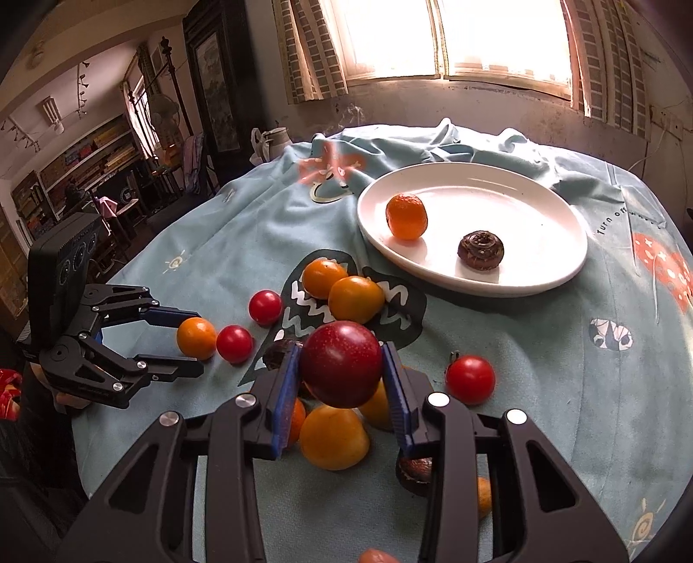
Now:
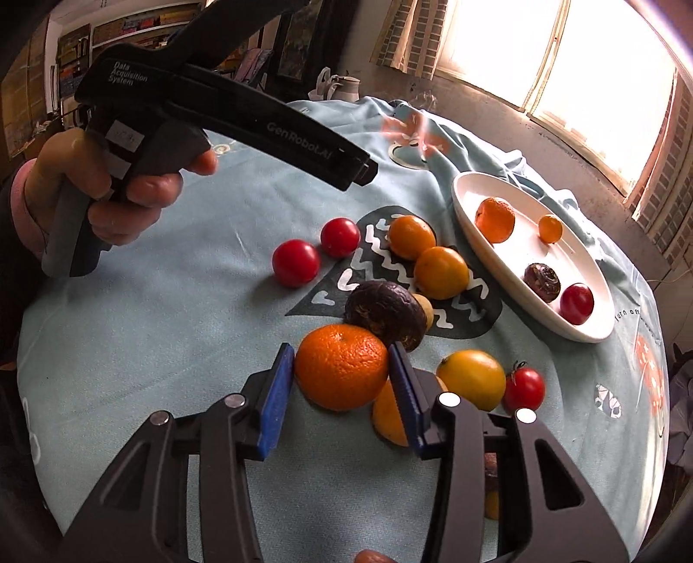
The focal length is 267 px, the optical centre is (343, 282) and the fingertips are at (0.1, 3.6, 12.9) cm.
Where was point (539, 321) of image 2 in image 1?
[481, 296]
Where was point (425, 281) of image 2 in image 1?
[337, 315]
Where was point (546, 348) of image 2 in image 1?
[499, 319]
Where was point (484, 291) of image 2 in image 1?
[403, 297]
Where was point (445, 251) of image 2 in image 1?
[349, 280]
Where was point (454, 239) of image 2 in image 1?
[367, 258]
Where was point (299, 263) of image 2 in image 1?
[233, 345]
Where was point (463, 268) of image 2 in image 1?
[370, 288]
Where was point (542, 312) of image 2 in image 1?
[474, 289]
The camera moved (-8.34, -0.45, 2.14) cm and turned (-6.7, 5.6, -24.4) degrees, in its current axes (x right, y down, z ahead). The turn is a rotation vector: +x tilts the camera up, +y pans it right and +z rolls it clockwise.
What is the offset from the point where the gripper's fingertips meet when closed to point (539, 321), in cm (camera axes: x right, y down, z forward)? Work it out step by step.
Match in image 1: (481, 296)
Lens distortion: too large to triangulate
Depth by eye ≈ 18.4 cm
Right of the camera ≈ 17.0 cm
Down from the camera ≈ 3.4 cm
Offset = (right, down, depth) - fingertips = (17.0, 3.4, 18.4) - (0.1, 3.6, 12.9) = (16.9, -0.2, 5.5) cm
Between the fingers? no
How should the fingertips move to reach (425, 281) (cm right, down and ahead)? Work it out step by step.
Match in image 1: (337, 315)
Lens distortion: small
Corrected for the turn = (337, 315) rotated by (6.7, -5.6, 24.4) degrees = (305, 274)
Disparity in x = 305 - 425 = -120 px
Pixels from centre = 305 - 343 = -38 px
Depth = (focal length × move right - pixels from centre × move ahead) / disparity = (267 × (-8.34) - (-38) × 2.14) / (-120) = (-2226.78 - (-81.32)) / (-120) = -2145.46 / (-120) = 17.9 cm
Right of the camera ≈ 5.7 cm
Down from the camera ≈ -0.1 cm
Offset = (right, down, depth) - fingertips = (5.7, -0.1, 17.9) - (0.1, 3.6, 12.9) = (5.6, -3.7, 5.0) cm
Between the fingers? no
